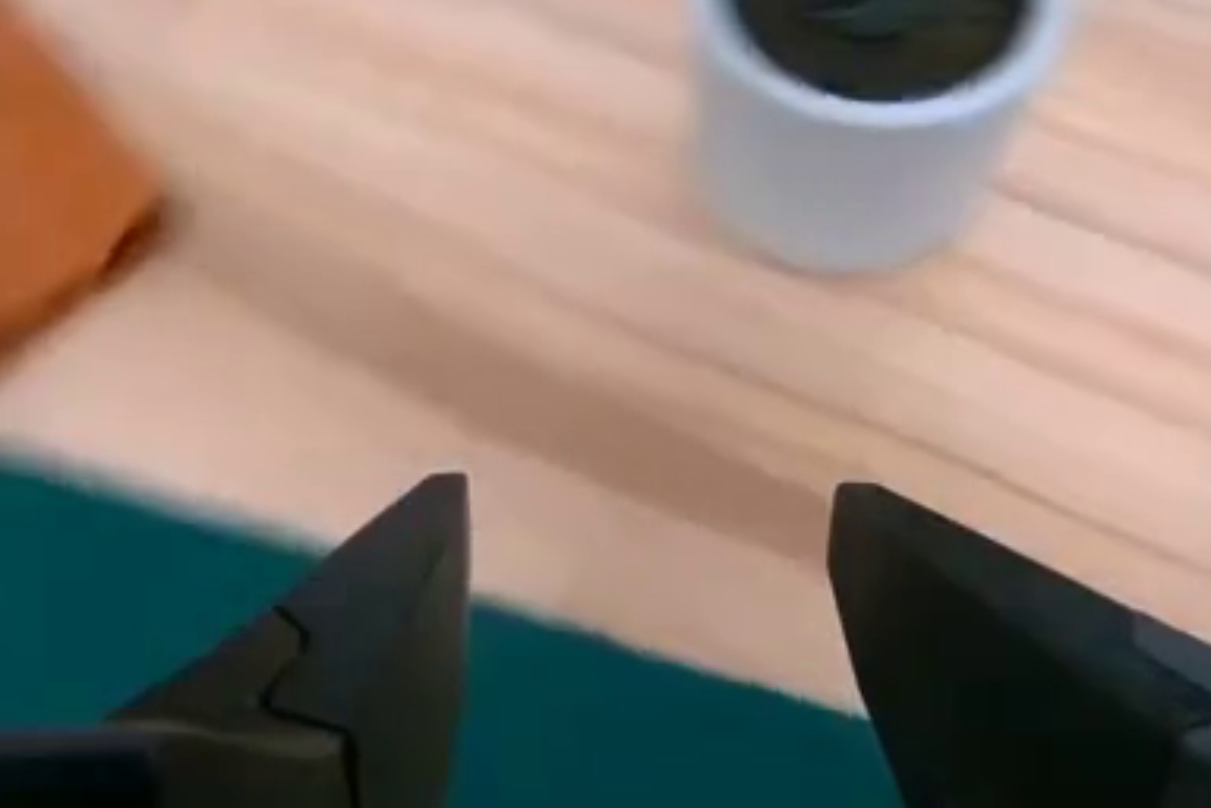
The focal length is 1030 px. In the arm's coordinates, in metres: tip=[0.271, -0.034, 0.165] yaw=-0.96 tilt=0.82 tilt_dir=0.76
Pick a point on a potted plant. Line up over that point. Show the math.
Potted plant: pixel (881, 11)
Spot straight below the gripper: (686, 709)
Offset right in the picture ~ 0.058 m
Offset up in the picture ~ 0.150 m
Picture right, in the arm's axes = (cos(yaw), sin(yaw)) = (cos(-0.96), sin(-0.96)) = (0.574, -0.819)
Picture up, in the arm's axes = (-sin(yaw), cos(yaw)) = (0.819, 0.574)
Move = offset right * picture right + offset up * picture up = 0.058 * (0.574, -0.819) + 0.150 * (0.819, 0.574) = (0.156, 0.039) m
Goal = tip + move = (0.271, -0.034) + (0.156, 0.039) = (0.427, 0.005) m
Length of the move = sqrt(0.156**2 + 0.039**2) = 0.161 m
Lined up before moving (within 0.02 m)? 0.161 >= 0.02, so no
